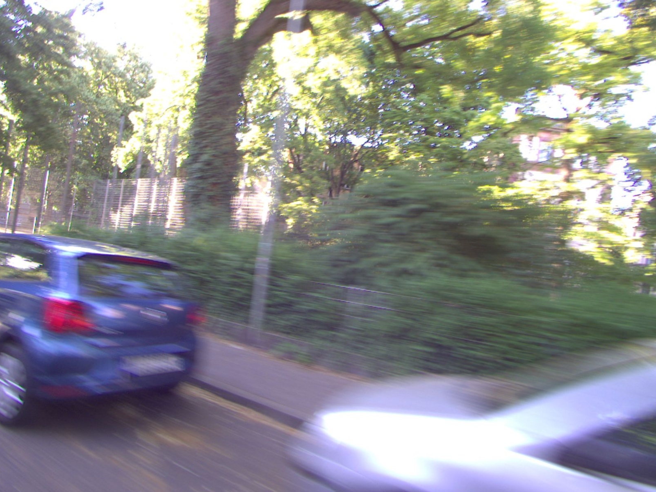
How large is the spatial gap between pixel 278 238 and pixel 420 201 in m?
3.35

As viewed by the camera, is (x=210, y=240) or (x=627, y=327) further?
(x=210, y=240)

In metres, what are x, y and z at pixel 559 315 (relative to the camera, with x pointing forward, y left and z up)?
(4.78, -2.67, -0.77)

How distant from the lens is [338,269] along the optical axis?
23.6 feet

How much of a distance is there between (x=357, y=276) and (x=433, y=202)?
1.64 metres

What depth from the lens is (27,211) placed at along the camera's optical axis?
1771 cm

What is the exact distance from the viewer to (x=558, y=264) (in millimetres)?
6060

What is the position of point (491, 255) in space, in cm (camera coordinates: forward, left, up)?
(646, -255, -15)

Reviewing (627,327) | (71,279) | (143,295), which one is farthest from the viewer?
(627,327)

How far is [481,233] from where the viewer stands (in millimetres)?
6436

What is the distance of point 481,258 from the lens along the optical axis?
6445mm

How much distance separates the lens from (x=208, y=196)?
9.74m

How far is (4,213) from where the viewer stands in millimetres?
19223

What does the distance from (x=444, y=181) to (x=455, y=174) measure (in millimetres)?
1098

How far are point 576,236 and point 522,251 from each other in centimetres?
95

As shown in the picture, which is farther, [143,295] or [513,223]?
[513,223]

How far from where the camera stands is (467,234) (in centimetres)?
656

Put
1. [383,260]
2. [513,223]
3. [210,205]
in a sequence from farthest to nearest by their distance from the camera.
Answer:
[210,205] > [513,223] > [383,260]

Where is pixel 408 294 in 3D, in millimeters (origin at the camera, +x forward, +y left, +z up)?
(5603, -1102, -639)

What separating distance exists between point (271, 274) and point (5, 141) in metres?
19.2

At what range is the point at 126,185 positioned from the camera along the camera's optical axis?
3703 cm

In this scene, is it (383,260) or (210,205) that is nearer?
(383,260)

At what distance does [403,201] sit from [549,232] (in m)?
2.48
